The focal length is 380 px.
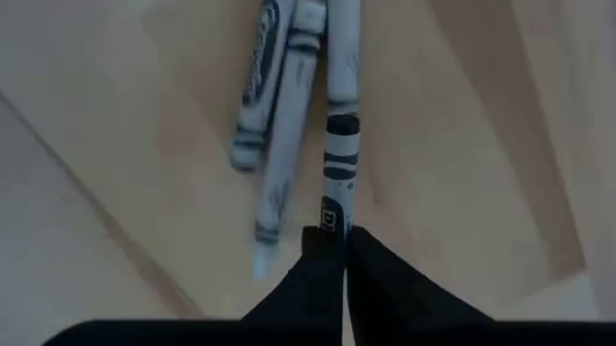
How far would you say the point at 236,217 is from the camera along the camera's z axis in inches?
4.95

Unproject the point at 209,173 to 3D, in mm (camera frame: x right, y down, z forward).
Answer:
(-31, 0, 119)

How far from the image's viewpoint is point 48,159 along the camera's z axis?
0.12 m

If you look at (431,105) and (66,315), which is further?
(66,315)

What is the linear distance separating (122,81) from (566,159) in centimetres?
13.9

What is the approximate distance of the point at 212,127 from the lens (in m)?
0.11

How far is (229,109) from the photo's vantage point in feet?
0.37

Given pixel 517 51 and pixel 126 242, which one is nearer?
pixel 517 51

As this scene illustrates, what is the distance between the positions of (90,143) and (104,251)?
3.9 centimetres

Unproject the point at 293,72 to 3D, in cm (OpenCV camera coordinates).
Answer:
(-0.4, -2.7, 10.0)

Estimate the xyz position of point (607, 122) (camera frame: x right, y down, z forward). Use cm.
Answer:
(9.3, -1.6, 11.7)

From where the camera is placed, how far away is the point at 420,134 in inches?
4.59

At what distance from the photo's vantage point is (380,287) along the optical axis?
69 mm

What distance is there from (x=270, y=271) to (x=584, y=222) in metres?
0.11

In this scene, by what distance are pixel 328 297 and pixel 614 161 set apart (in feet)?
0.38

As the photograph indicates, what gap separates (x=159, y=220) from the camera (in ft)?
0.41

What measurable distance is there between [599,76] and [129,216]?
0.499ft

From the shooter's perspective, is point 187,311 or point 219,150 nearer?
point 219,150

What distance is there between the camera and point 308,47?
0.10m

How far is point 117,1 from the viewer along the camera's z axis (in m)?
0.10

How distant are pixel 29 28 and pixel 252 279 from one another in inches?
3.98
